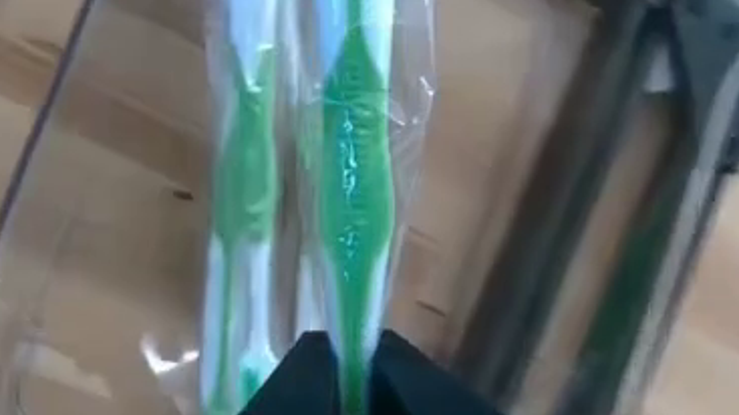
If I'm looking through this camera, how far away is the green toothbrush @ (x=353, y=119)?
The depth is 10.1cm.

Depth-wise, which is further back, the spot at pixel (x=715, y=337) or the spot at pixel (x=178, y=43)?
The spot at pixel (x=715, y=337) is further away.

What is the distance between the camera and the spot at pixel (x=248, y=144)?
I'd say 18.7cm.

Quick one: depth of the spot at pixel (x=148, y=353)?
About 20.5cm from the camera.

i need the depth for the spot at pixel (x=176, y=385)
Close to 20.8cm.

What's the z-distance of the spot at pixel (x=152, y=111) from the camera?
Depth: 20.7cm.

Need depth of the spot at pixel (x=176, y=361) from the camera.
The spot at pixel (x=176, y=361) sits about 20.8cm away.

